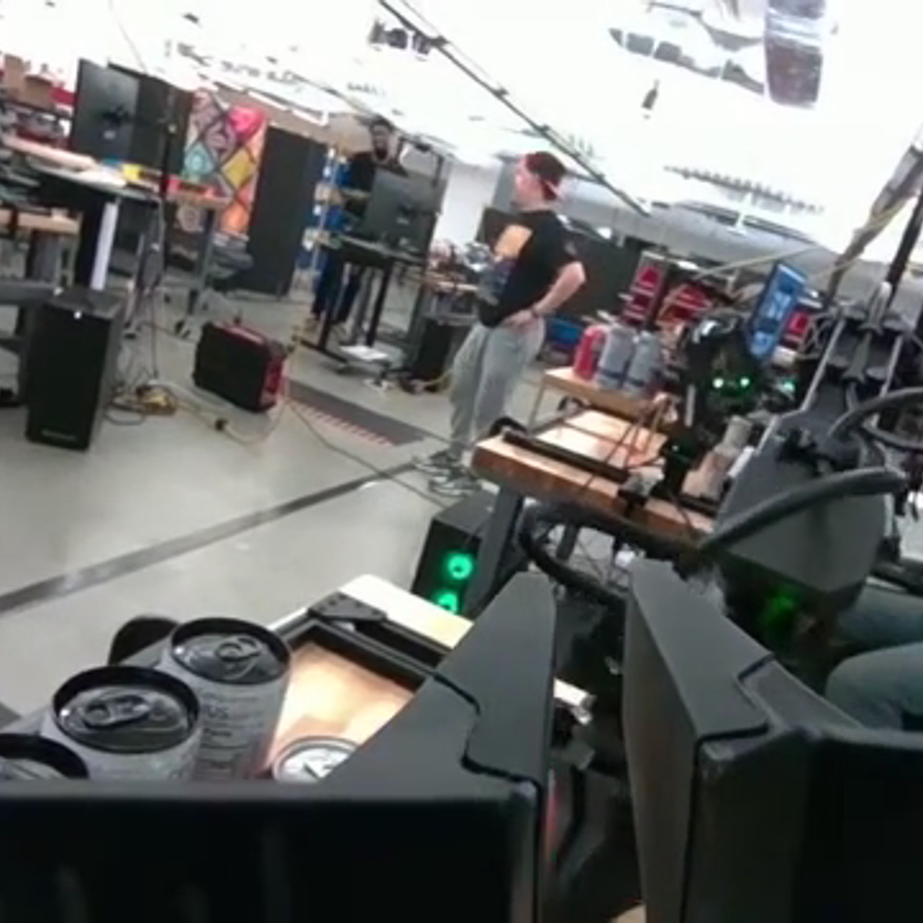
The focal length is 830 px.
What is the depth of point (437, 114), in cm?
513.9
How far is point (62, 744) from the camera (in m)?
0.28
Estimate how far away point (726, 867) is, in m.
0.07
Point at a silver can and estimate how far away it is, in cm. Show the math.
Position in the image: (124, 719)
Endpoints: (44, 723), (198, 723)
Size in the image = 198 - 44 = 154 px
True size ≈ 5.4 cm
Distance = focal length · true size / size in the image = 830 · 5.4 / 154 = 29.1 cm
